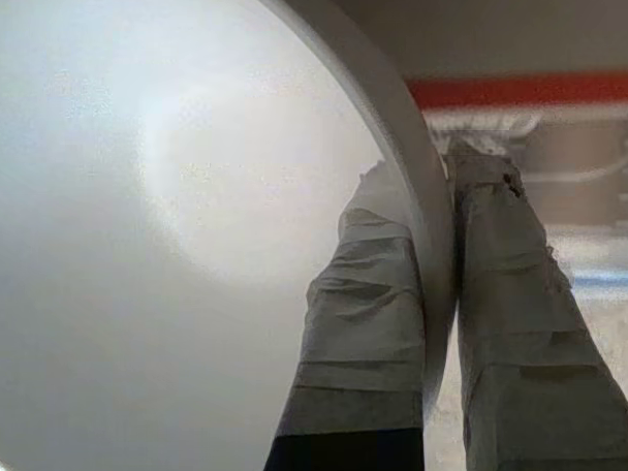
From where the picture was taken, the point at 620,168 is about 35.9 centimeters away.
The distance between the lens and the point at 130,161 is 16.4 centimeters.
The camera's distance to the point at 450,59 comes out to 18.3 centimeters.
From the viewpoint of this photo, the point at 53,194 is 15.8 centimeters away.
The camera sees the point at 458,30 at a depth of 18.3 centimeters.
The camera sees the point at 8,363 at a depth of 15.4 centimeters.
